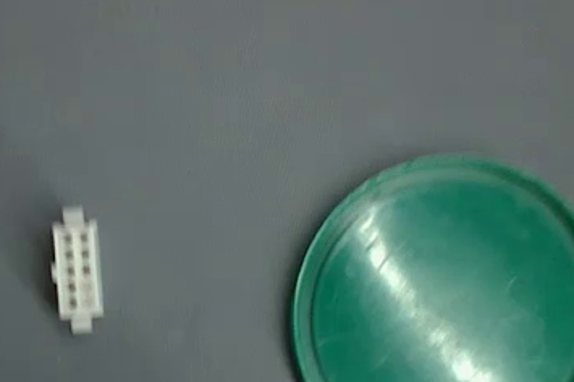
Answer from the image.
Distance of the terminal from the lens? 0.244 m
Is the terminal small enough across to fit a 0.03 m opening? yes
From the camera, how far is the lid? 0.268 m
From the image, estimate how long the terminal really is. 0.033 m
